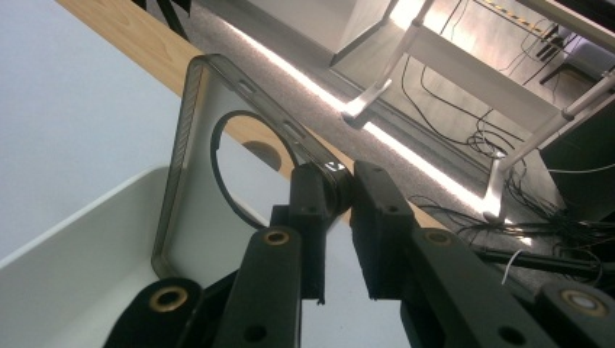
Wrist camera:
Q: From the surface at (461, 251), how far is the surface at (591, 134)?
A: 183.8 cm
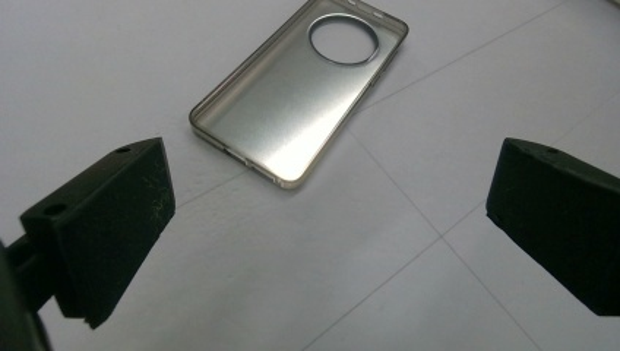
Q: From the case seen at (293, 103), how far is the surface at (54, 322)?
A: 16.5 cm
